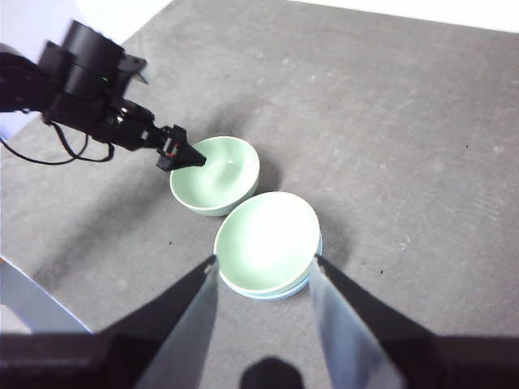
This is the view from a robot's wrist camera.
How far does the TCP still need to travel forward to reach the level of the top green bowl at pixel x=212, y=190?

42.1 centimetres

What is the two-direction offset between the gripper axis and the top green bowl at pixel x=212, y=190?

8.4 centimetres to the left, 13.0 centimetres down

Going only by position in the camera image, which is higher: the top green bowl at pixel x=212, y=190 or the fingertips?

the top green bowl at pixel x=212, y=190

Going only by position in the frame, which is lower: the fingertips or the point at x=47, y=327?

the point at x=47, y=327

